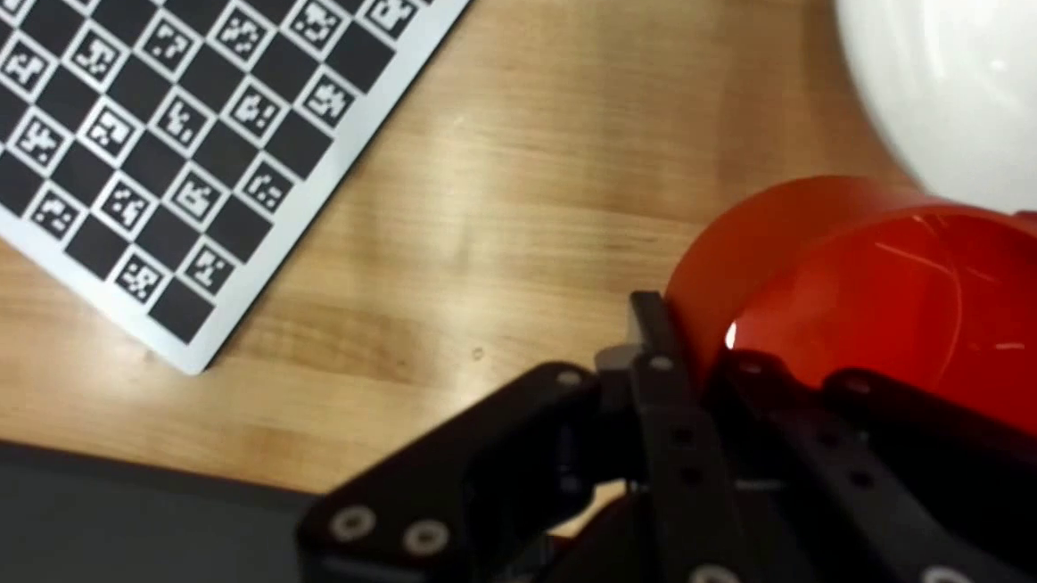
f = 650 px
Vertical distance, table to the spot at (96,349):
0 millimetres
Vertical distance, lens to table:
248 millimetres
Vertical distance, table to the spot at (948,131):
20 millimetres
